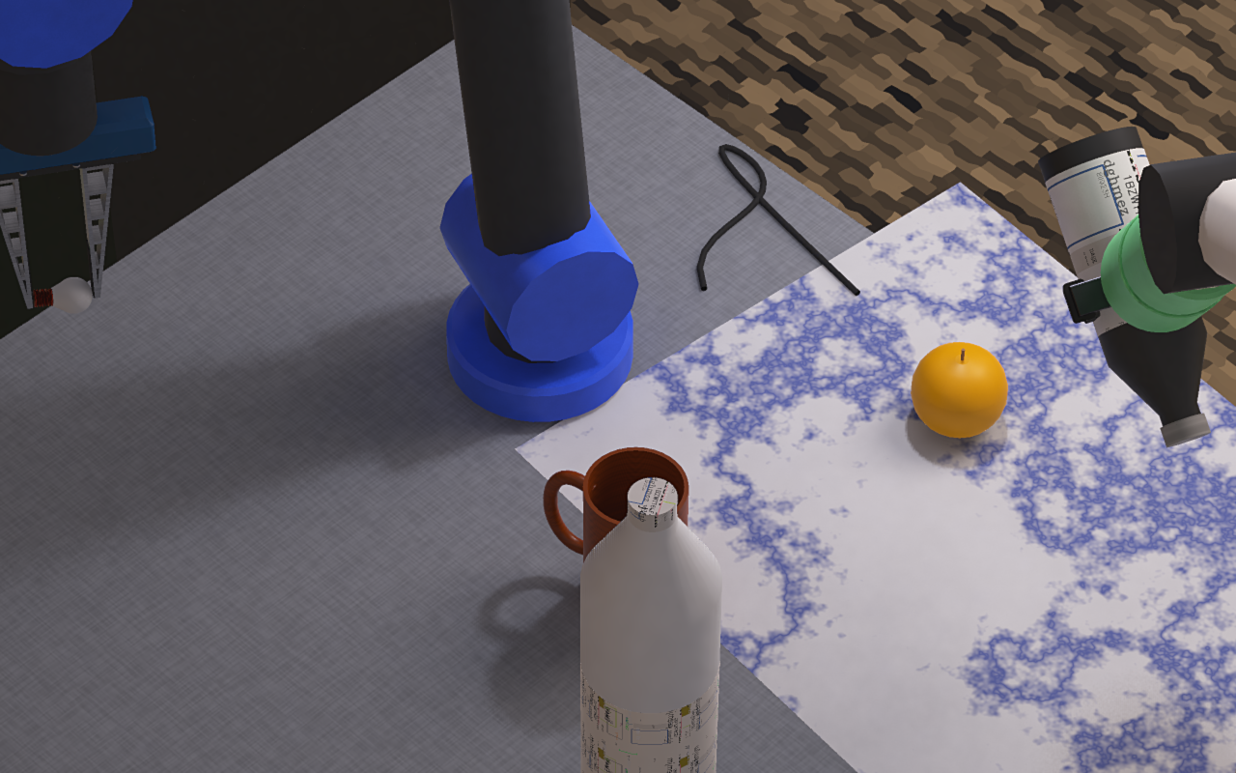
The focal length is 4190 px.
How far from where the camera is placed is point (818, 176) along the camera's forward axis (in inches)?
176.95

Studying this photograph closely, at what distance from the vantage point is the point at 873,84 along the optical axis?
459.1 cm

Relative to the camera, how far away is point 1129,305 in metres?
2.592

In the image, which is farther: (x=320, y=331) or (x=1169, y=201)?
(x=320, y=331)

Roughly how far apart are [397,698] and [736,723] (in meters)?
0.229

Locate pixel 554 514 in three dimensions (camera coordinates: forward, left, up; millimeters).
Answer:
(2860, 43, -87)

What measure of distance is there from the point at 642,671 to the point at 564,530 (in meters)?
0.300

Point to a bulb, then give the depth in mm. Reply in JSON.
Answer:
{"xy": [66, 296], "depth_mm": 2751}

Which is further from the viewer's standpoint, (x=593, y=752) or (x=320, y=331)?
(x=320, y=331)

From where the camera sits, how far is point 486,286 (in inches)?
114.96

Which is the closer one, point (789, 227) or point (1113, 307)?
point (1113, 307)

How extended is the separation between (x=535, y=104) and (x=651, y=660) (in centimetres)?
41.9

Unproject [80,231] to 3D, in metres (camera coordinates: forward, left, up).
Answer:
(3.925, 0.503, 0.145)

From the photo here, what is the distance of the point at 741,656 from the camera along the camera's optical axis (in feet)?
9.330

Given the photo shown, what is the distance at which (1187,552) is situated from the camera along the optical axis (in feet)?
9.540

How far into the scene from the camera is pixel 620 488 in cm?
284.3

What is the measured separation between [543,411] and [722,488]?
141mm

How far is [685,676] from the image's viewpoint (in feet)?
8.520
